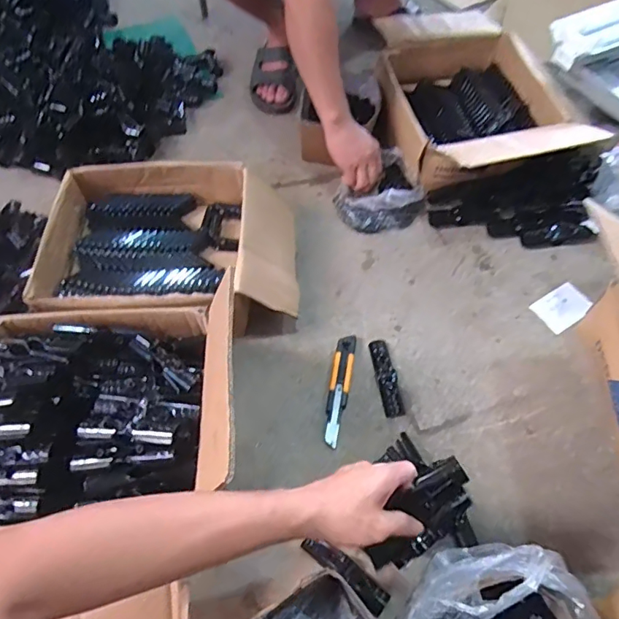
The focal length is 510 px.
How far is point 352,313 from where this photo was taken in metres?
0.890

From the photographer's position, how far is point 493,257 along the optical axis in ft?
3.104

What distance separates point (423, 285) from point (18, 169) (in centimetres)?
87.1

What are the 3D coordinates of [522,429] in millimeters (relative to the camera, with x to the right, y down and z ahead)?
(322, 182, 764)

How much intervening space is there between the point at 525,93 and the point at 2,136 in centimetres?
114.8

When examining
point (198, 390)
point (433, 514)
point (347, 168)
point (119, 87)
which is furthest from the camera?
point (119, 87)

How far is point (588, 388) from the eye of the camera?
0.783 metres

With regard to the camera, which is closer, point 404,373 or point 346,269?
point 404,373

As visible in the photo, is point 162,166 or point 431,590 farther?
point 162,166

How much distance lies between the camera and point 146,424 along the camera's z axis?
0.616 meters

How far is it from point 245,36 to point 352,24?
0.932 feet

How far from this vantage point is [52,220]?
2.754 feet

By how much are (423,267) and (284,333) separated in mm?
291

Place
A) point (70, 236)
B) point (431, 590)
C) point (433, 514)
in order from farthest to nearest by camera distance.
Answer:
1. point (70, 236)
2. point (431, 590)
3. point (433, 514)

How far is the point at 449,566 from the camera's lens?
61.0cm

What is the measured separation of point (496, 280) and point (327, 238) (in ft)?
1.062

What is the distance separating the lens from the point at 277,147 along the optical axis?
3.667 ft

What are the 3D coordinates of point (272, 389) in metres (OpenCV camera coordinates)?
(-0.059, 0.127, 0.803)

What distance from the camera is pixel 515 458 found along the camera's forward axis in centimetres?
74.1

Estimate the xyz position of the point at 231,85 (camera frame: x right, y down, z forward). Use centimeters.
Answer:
(-18.6, -53.6, 121.0)

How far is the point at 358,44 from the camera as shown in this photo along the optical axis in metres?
1.314

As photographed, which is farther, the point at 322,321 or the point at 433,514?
the point at 322,321

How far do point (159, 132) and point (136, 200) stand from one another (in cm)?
26.0
